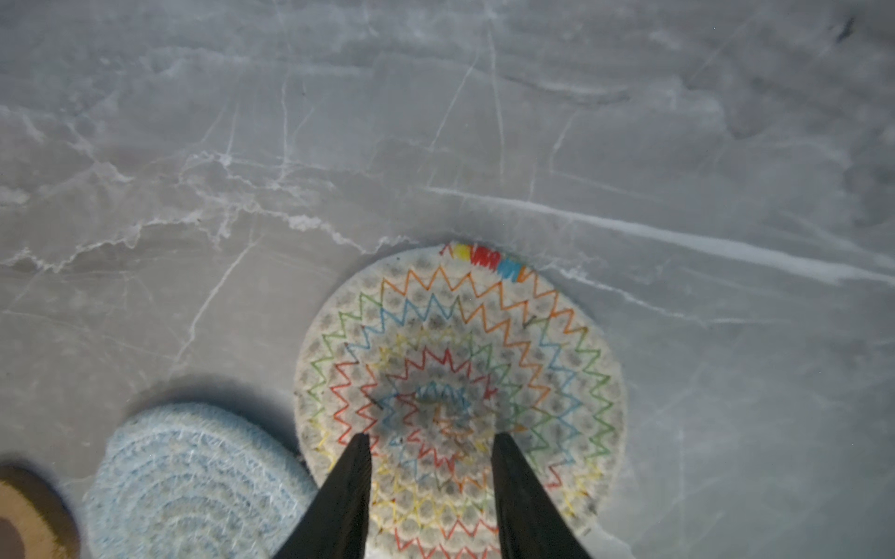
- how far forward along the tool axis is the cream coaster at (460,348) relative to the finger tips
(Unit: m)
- 0.017 m.
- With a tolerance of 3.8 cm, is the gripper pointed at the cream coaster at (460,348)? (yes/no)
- Yes.
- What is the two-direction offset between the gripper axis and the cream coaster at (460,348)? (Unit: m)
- 0.009 m to the right / 0.022 m up.
